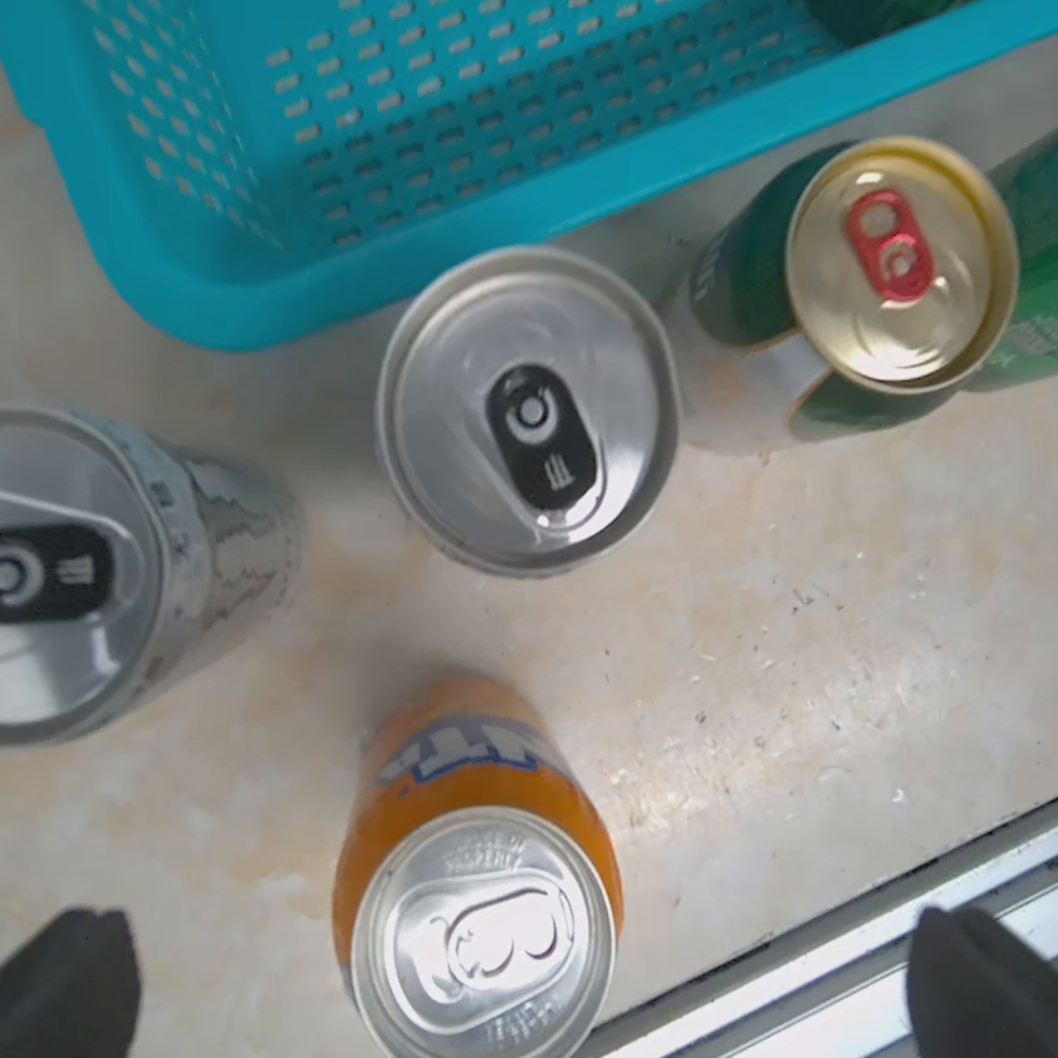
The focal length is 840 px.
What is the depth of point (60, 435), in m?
0.143
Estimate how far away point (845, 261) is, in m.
0.187
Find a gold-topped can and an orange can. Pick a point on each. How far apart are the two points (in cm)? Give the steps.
Gold-topped can: at (839, 307), depth ≈ 18.7 cm
Orange can: at (480, 904), depth ≈ 16.9 cm
Offset in the image plane ≈ 14.0 cm
Depth offset = 18.7 − 16.9 = 1.8 cm
Total distance = √(offset in the image plane² + depth offset²) = √(14.0² + 1.8²) = 14.1 cm
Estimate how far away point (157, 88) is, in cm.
22.3
